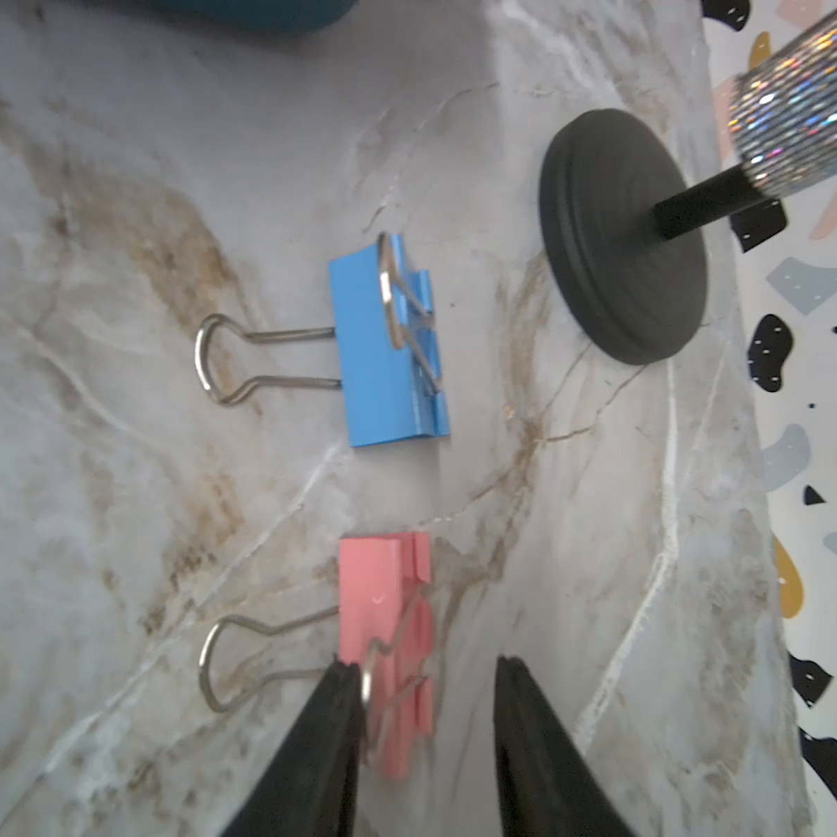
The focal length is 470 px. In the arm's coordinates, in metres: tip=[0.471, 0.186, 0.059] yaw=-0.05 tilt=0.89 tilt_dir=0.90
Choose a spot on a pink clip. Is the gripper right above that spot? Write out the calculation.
Pink clip: pixel (385, 587)
Where the gripper would land: (384, 661)
Offset right in the picture ≈ 0.001 m
Offset up in the picture ≈ 0.015 m
Picture right, in the arm's axes = (cos(yaw), sin(yaw)) = (cos(-0.05), sin(-0.05)) = (0.999, -0.050)
Picture up, in the arm's axes = (-sin(yaw), cos(yaw)) = (0.050, 0.999)
Move = offset right × picture right + offset up × picture up = 0.001 × (0.999, -0.050) + 0.015 × (0.050, 0.999) = (0.002, 0.015) m
Goal = tip + move = (0.471, 0.186) + (0.002, 0.015) = (0.473, 0.201) m
Distance to move = √(0.002² + 0.015²) = 0.015 m
Lined up (within 0.02 m)? 0.015 < 0.02, so yes
